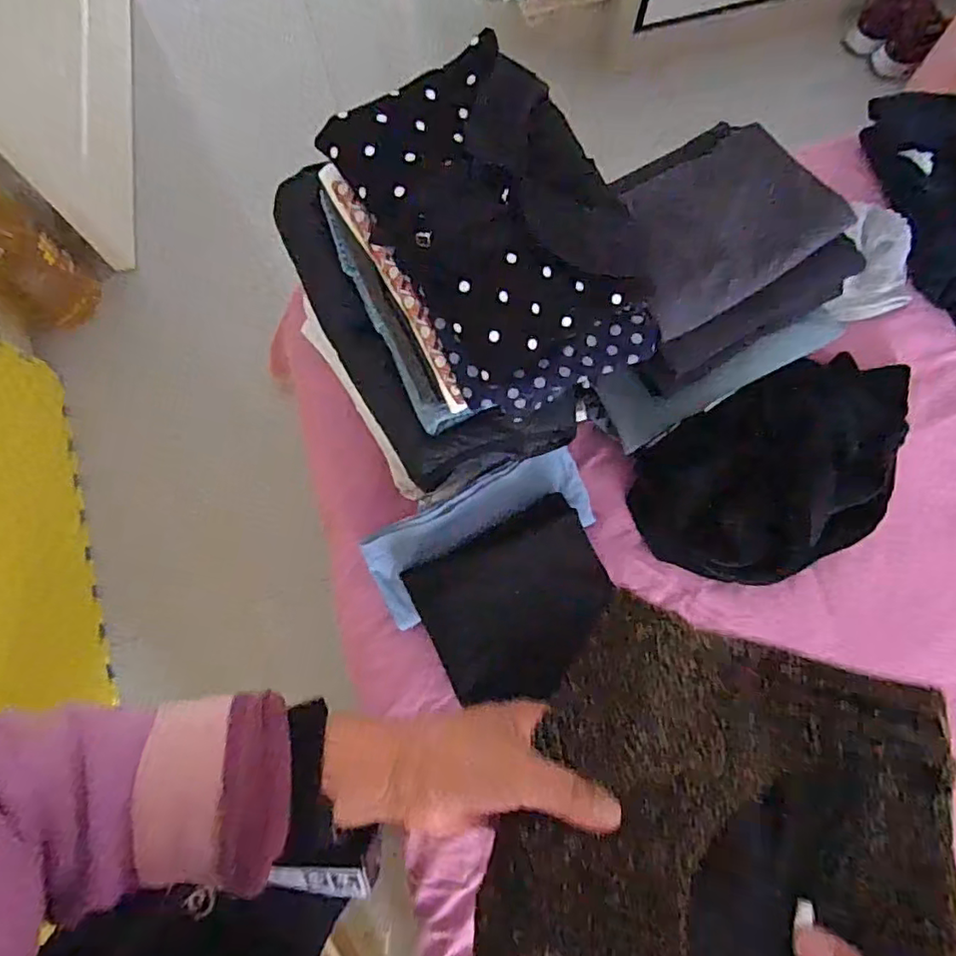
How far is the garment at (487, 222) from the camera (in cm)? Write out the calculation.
Endpoints: (421, 75), (588, 383)
Real size ≈ 29.7 cm
Size in the image = sqrt((588 - 421)^2 + (383 - 75)^2) = 350 px
Focal length ≈ 600 px
Depth = focal length * real size / size in the image = 600 * 29.7 / 350 = 50.9 cm
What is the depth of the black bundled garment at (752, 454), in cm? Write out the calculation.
Endpoints: (631, 518), (910, 378)
Real size ≈ 35.7 cm
Size in the image = sqrt((910 - 631)^2 + (518 - 378)^2) = 312 px
Depth = focal length * real size / size in the image = 600 * 35.7 / 312 = 68.7 cm
